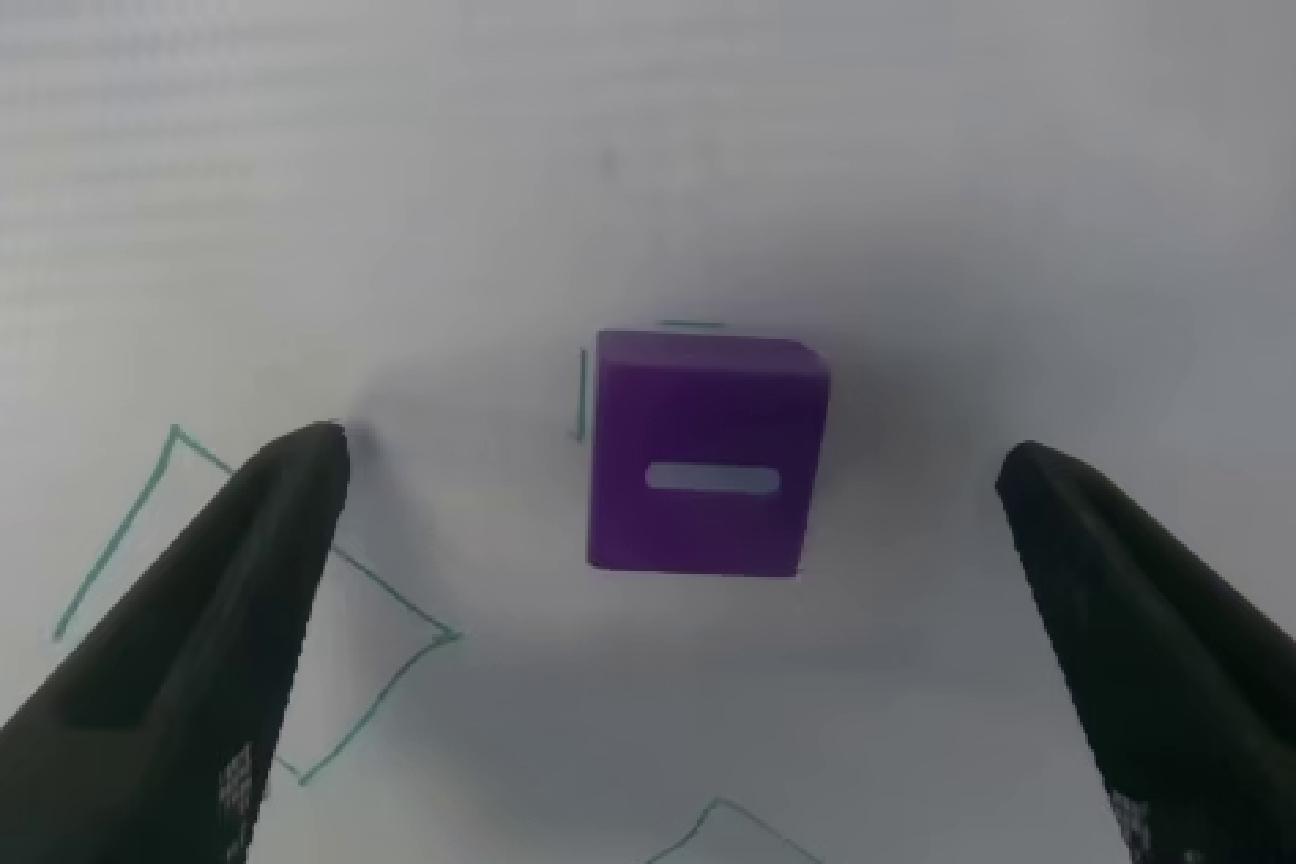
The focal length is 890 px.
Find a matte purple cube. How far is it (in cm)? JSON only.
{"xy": [709, 397], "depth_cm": 11.1}
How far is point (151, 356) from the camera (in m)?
0.123
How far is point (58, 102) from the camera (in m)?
0.109
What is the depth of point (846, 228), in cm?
11.8
